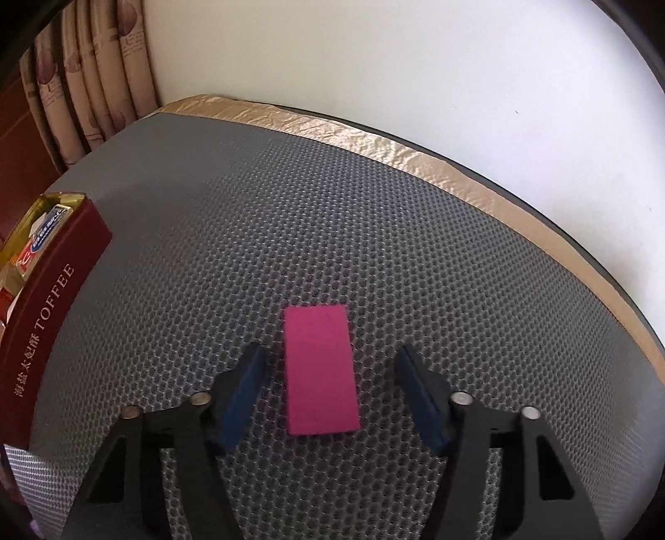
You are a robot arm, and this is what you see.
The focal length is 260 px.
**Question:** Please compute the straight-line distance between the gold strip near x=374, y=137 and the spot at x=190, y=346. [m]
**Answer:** Somewhere around 0.25m.

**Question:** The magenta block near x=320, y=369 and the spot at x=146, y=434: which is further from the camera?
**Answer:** The magenta block near x=320, y=369 sits farther back.

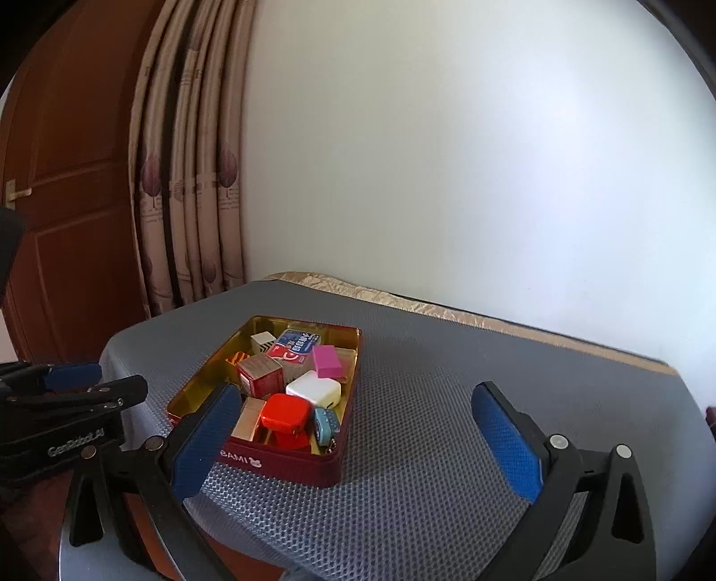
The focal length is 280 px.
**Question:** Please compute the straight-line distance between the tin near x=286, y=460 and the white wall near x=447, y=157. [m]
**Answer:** Somewhere around 0.62m.

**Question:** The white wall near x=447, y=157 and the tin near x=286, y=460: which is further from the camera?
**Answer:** The white wall sits farther back.

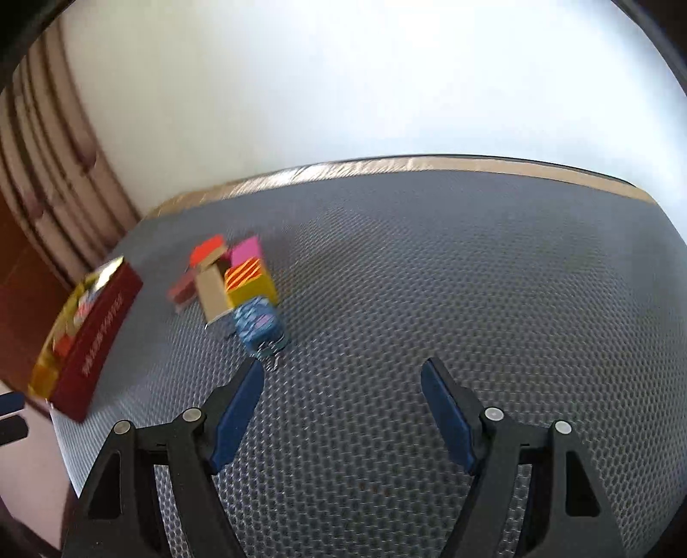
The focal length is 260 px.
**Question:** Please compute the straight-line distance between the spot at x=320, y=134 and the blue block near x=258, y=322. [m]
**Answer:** Somewhere around 0.36m.

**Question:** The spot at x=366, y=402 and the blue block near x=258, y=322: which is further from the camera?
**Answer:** The blue block near x=258, y=322 sits farther back.

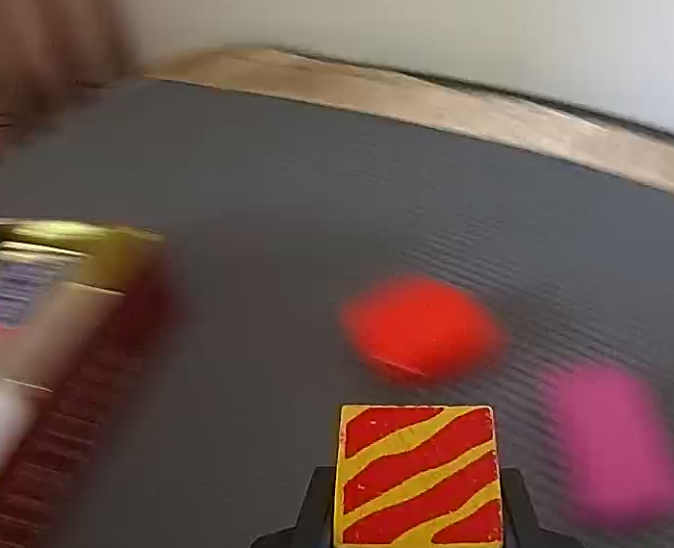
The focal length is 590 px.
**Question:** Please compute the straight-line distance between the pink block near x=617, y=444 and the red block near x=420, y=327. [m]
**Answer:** Somewhere around 0.09m.

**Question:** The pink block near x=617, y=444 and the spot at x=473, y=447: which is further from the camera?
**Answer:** The pink block near x=617, y=444 sits farther back.

